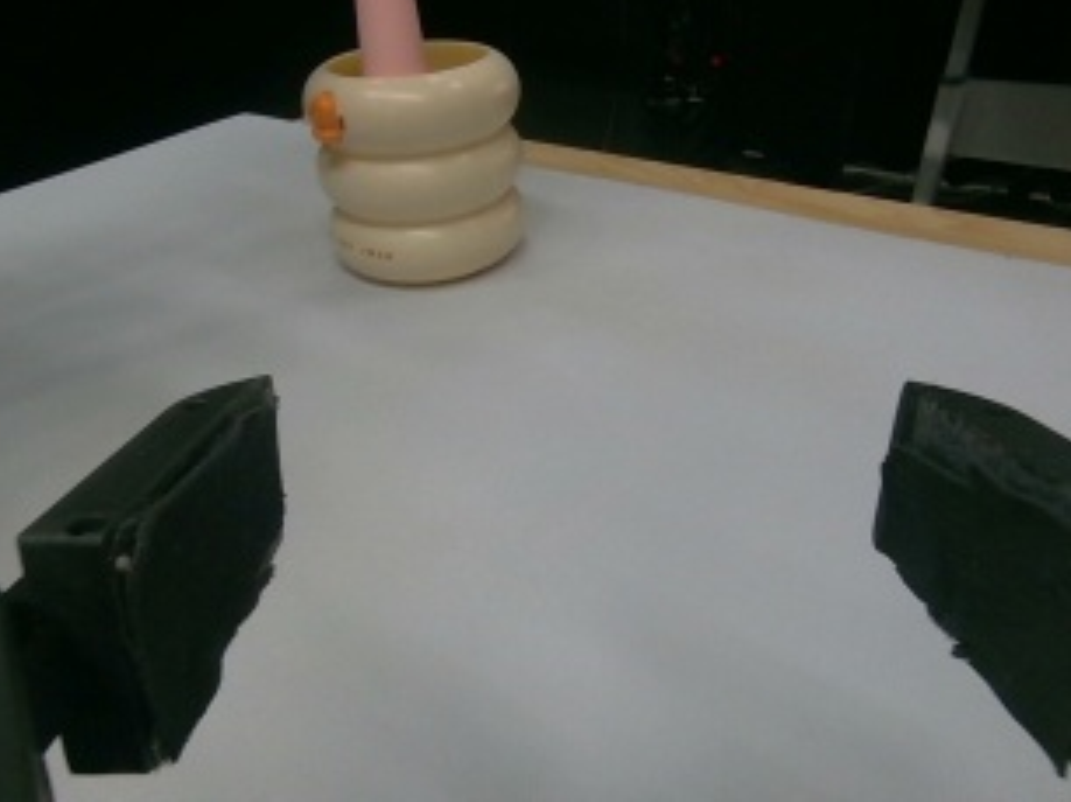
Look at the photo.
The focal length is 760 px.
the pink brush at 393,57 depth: 13.8 in
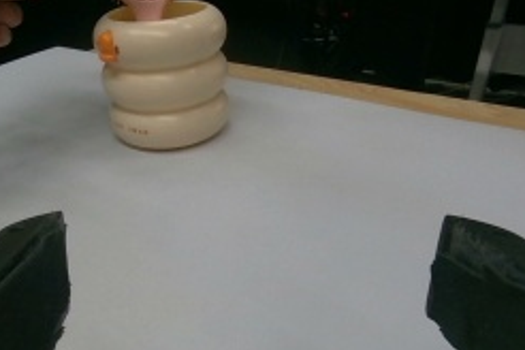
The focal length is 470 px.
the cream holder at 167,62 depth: 13.0 in
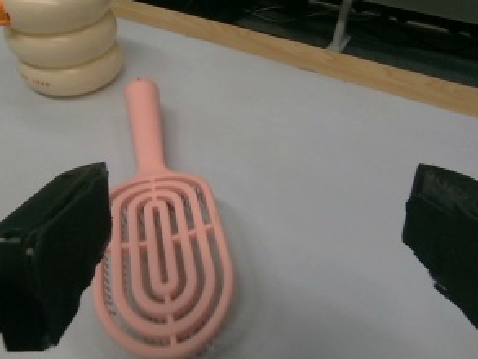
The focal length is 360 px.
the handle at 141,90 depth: 11.8 in
